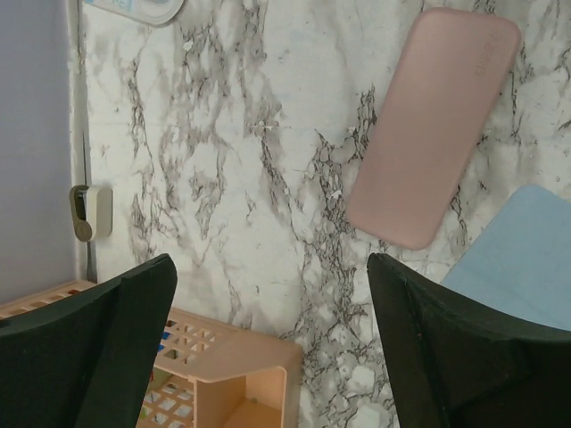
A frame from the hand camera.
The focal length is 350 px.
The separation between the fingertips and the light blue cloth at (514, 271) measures 21.2 centimetres.
